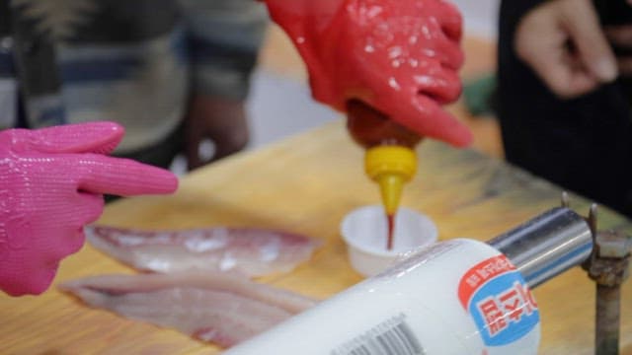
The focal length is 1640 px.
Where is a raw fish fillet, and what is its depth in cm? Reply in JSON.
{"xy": [194, 303], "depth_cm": 120.2}
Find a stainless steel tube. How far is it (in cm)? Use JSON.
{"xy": [547, 245], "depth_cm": 102.8}
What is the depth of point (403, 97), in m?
1.19
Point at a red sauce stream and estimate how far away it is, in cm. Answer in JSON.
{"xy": [390, 231], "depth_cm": 124.1}
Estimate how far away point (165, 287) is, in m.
1.22
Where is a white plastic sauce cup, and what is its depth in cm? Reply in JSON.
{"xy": [375, 237], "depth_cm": 127.9}
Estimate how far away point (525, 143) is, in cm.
155.6
